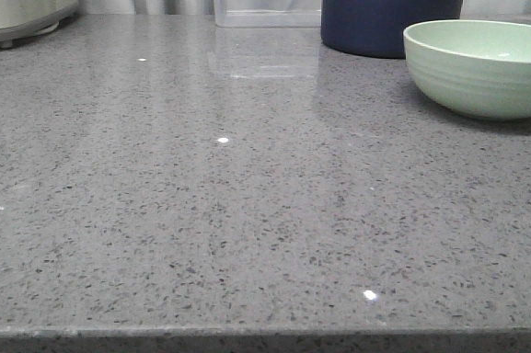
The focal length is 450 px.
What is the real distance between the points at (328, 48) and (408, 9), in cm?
10.1
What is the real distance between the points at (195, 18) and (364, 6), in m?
0.37
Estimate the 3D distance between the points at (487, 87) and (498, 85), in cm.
0.7
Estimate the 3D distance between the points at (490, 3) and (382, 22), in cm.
40.4
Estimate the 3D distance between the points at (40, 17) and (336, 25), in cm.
36.6
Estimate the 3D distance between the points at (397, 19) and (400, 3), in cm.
1.7
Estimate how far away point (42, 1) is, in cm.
57.5
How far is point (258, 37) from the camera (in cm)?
65.2
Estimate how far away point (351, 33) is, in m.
0.50
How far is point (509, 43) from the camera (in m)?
0.40
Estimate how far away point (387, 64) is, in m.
0.49
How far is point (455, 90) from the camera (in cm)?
31.7
